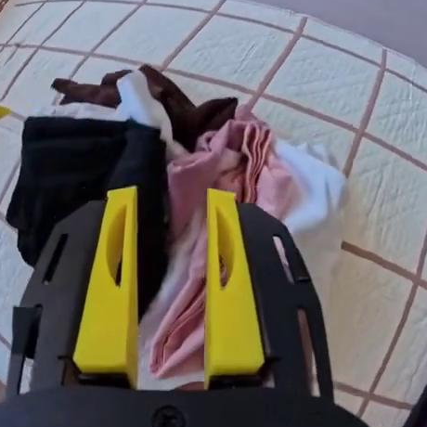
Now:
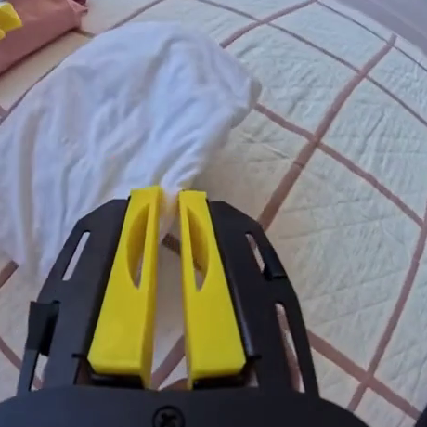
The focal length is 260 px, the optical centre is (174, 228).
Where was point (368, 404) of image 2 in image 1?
[371, 409]
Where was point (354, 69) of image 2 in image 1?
[353, 129]
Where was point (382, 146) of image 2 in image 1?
[382, 215]
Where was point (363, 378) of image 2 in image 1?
[366, 394]
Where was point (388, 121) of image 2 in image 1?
[387, 182]
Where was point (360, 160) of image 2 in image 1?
[362, 240]
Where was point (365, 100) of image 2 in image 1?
[365, 168]
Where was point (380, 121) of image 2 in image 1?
[379, 187]
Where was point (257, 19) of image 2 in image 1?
[252, 90]
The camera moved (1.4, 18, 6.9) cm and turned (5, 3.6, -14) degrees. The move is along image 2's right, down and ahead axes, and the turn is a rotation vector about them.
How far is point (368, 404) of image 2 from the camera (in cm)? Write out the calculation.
Same point in image 1: (371, 409)
Lens distortion: too large to triangulate
Estimated depth ≈ 17.2 cm
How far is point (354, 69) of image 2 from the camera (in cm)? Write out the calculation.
Same point in image 1: (353, 129)
Lens distortion: too large to triangulate
Estimated depth ≈ 28.7 cm
